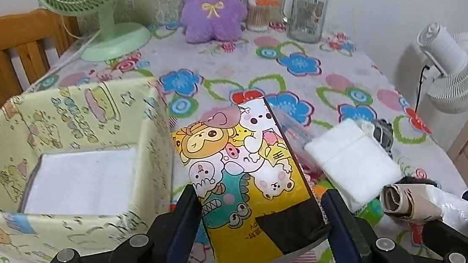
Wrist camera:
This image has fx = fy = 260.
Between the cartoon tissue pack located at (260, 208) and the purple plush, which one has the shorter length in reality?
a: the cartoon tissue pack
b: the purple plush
a: the cartoon tissue pack
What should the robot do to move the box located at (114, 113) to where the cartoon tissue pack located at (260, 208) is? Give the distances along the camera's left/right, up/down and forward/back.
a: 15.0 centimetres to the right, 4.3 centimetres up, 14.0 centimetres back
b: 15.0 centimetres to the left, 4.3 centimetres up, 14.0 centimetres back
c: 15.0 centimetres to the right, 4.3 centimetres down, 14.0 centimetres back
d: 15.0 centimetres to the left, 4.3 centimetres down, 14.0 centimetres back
c: 15.0 centimetres to the right, 4.3 centimetres down, 14.0 centimetres back
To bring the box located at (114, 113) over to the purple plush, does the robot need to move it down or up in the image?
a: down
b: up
b: up
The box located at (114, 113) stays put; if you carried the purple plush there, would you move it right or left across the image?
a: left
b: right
a: left
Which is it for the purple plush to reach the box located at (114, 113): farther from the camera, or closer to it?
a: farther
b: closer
b: closer
